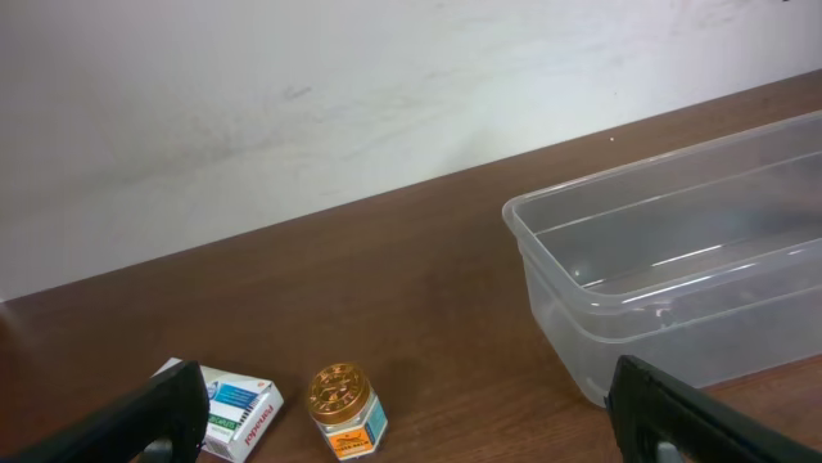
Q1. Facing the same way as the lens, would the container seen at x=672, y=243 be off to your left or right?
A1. Right

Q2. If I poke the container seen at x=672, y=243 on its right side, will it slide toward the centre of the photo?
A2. Yes

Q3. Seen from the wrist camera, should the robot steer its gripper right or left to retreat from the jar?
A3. Right

